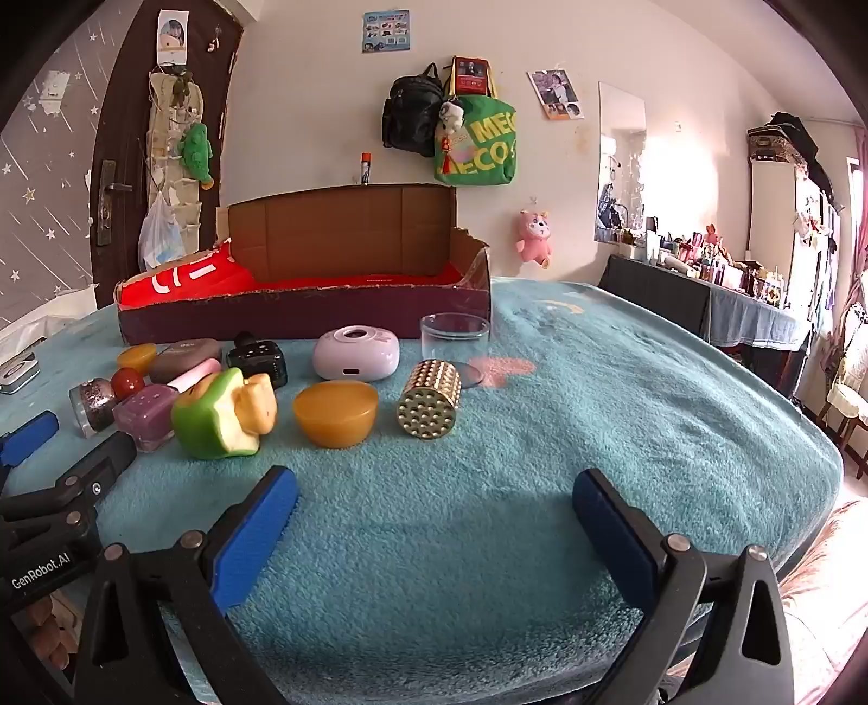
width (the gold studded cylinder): 23 mm.
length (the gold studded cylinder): 36 mm.
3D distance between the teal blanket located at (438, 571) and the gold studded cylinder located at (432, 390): 70 mm.
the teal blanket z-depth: 83 mm.
